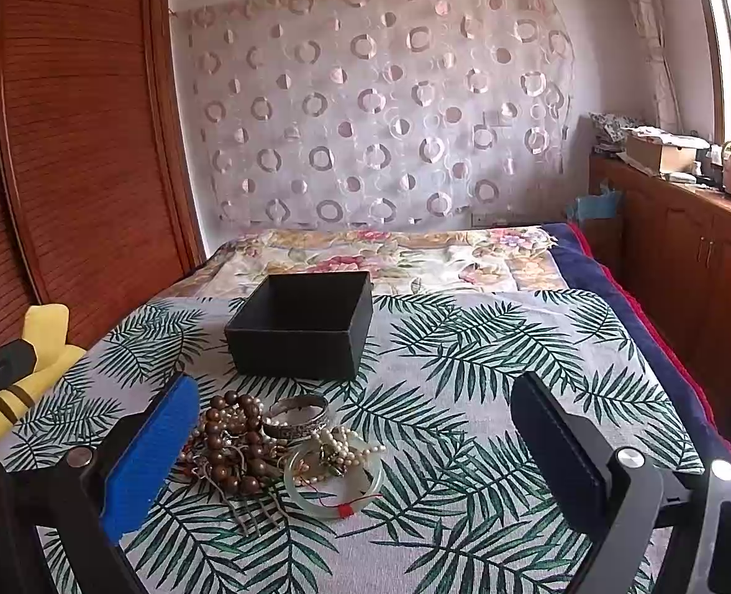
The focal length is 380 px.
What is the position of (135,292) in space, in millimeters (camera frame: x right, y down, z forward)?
(-792, -5, 1153)

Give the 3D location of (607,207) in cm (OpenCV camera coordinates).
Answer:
(122.1, -42.7, 160.5)

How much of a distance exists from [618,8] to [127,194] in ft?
9.039

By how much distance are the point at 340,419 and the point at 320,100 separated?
207.9 centimetres

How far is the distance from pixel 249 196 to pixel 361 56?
1111 millimetres

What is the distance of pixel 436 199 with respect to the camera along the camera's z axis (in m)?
2.177

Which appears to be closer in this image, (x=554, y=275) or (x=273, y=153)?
(x=554, y=275)

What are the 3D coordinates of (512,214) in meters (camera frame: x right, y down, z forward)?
(0.876, -0.479, 2.125)

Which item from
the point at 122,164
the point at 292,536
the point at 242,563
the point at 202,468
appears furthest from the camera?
the point at 122,164

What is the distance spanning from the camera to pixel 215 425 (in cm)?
28.6

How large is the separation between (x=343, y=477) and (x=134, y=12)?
1.577 m

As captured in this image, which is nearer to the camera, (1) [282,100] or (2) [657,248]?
(2) [657,248]

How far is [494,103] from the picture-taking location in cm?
185.6

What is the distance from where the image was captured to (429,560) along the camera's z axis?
197 mm

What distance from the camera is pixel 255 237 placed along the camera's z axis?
1575mm

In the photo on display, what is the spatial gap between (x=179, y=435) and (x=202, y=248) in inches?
101.18

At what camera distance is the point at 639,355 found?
1.052 ft

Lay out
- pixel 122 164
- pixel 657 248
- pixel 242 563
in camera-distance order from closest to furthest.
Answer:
pixel 242 563, pixel 122 164, pixel 657 248

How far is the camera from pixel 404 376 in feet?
1.198

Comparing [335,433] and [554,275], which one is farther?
[554,275]

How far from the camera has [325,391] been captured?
357mm

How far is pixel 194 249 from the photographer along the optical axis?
63.78 inches

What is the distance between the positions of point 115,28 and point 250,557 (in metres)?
1.492
